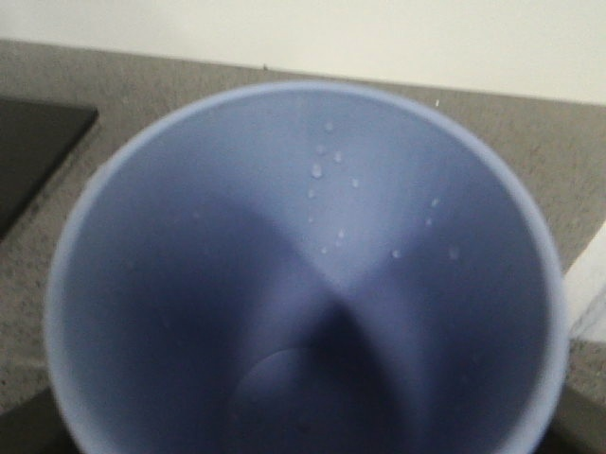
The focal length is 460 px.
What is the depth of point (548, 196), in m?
0.304
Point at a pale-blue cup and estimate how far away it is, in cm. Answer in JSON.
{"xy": [303, 274], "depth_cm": 15.0}
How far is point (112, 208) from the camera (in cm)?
9.6
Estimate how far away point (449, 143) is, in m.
0.106
